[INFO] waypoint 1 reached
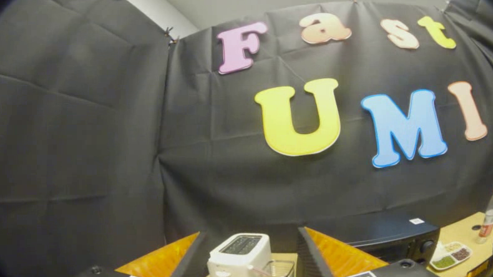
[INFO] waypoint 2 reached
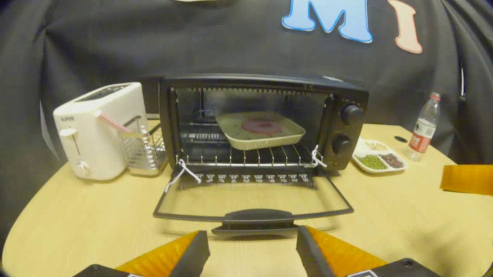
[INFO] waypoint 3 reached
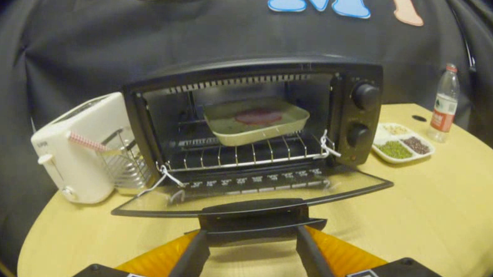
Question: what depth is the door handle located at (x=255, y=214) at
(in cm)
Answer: 14.6 centimetres

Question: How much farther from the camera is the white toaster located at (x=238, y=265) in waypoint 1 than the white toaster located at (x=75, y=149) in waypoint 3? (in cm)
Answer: 14.9 centimetres

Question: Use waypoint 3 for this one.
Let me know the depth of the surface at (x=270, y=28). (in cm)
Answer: 47.3 centimetres

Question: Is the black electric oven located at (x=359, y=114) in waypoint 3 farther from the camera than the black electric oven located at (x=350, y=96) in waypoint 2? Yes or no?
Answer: no

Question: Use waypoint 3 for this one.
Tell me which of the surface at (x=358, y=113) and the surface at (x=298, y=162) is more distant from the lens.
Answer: the surface at (x=298, y=162)

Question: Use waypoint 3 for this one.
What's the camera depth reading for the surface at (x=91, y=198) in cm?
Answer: 28.4 centimetres

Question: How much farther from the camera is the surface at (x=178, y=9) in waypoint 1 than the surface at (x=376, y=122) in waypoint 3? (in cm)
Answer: 207.1 centimetres

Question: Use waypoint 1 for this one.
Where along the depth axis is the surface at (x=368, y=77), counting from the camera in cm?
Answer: 70.5 centimetres

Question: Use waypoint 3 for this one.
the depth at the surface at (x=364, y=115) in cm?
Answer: 25.2 centimetres

